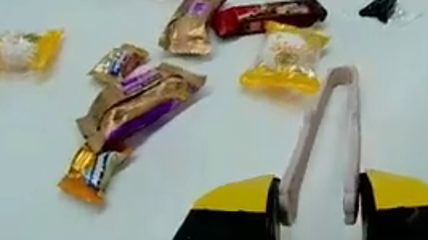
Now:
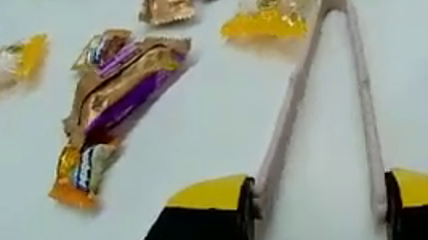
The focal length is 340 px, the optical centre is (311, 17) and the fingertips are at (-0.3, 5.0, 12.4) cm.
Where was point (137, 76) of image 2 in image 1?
[156, 99]
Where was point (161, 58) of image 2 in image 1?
[178, 88]
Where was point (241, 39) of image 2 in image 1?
[254, 86]
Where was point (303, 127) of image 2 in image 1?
[308, 175]
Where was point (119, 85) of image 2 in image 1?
[139, 104]
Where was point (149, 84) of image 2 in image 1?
[165, 107]
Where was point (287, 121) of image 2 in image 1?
[302, 156]
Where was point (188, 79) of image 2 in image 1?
[198, 109]
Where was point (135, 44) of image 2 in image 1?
[154, 67]
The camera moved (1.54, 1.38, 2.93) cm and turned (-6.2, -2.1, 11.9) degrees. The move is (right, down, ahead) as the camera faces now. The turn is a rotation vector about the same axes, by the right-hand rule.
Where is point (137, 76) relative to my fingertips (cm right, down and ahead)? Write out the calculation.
In image 1: (156, 99)
Lens distortion: too large to triangulate
Depth ≈ 15.0 cm
Right of the camera ≈ -8.6 cm
Down from the camera ≈ 2.9 cm
From the fingertips = (right, down, depth) - fingertips = (-8.6, 2.9, 15.0) - (-0.3, 5.0, 12.4) = (-8.3, -2.1, 2.6) cm
Between the fingers? no
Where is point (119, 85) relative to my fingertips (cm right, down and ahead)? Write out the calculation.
In image 1: (139, 104)
Lens distortion: too large to triangulate
Depth ≈ 14.2 cm
Right of the camera ≈ -9.2 cm
Down from the camera ≈ 3.3 cm
From the fingertips = (right, down, depth) - fingertips = (-9.2, 3.3, 14.2) - (-0.3, 5.0, 12.4) = (-8.9, -1.7, 1.8) cm
Between the fingers? no
